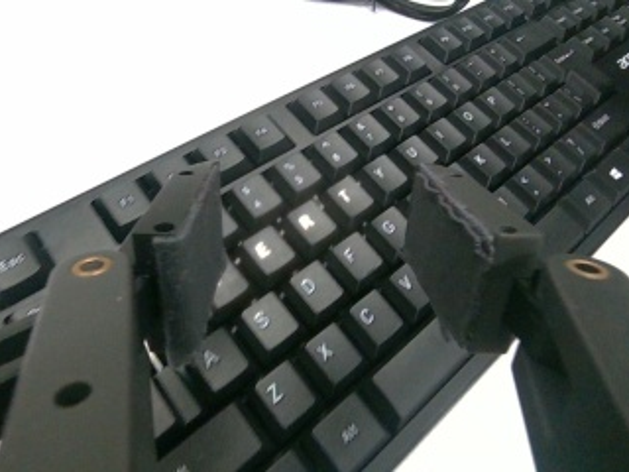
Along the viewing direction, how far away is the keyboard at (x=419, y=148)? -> 7.0 in
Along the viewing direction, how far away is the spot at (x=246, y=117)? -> 6.6 in
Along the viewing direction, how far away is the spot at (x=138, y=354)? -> 2.4 in
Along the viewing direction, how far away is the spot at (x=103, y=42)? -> 7.8 in
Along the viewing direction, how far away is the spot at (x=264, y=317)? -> 5.1 in
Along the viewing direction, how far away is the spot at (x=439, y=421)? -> 5.6 in
